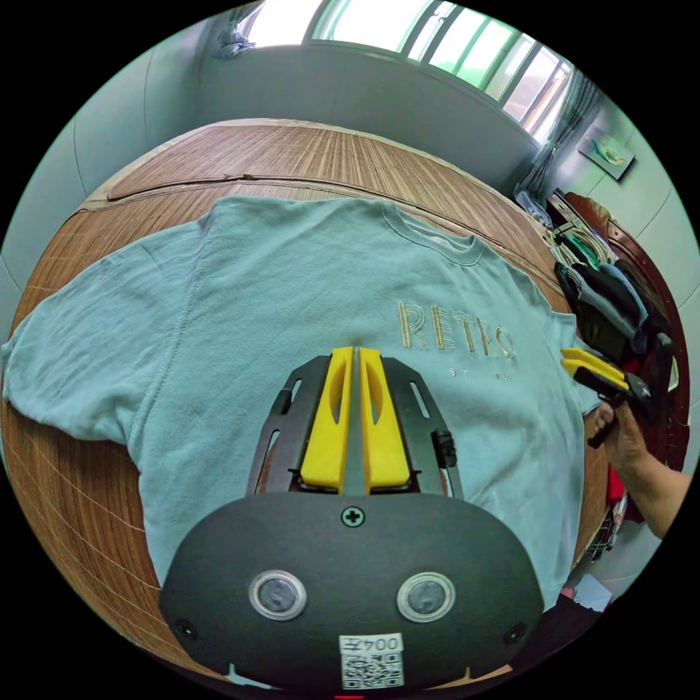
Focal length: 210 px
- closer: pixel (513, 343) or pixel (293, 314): pixel (293, 314)
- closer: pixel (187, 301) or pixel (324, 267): pixel (187, 301)
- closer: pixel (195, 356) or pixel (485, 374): pixel (195, 356)
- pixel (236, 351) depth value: 142 millimeters
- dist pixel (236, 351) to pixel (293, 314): 55 millimeters
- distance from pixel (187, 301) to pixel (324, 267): 132 millimeters
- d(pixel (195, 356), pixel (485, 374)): 273 millimeters
